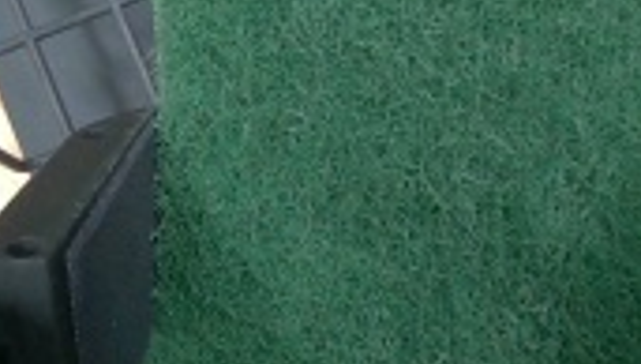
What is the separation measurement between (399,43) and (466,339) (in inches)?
1.20

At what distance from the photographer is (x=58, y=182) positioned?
8.2cm

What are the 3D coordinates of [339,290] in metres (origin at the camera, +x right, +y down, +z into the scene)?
(0.002, 0.011, 0.084)

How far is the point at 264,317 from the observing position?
0.09 meters

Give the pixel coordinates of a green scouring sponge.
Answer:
(425, 197)

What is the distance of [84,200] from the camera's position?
0.08 metres

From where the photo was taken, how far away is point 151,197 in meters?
0.09

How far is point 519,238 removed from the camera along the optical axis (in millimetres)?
82

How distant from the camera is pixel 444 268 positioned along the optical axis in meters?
0.08

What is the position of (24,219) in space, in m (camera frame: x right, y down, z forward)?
(-0.027, 0.003, 0.075)

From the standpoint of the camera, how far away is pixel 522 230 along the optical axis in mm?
82

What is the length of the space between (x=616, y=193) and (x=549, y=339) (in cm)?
1.6

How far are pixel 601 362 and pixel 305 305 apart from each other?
0.03 meters

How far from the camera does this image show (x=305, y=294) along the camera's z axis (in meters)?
0.08
